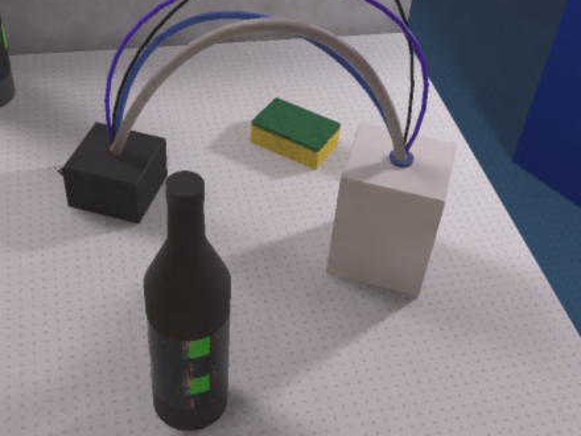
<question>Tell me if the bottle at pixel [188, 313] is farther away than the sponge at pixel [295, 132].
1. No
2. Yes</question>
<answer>1.</answer>
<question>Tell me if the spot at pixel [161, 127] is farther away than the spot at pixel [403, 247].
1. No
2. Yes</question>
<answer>2.</answer>
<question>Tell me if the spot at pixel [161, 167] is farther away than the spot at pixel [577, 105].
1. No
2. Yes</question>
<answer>1.</answer>
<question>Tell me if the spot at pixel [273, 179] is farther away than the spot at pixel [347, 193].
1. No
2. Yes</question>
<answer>2.</answer>
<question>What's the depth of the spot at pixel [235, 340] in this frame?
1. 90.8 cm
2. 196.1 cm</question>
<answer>1.</answer>
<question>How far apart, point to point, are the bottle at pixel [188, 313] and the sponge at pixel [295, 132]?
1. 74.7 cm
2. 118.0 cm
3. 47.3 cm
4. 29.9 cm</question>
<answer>3.</answer>
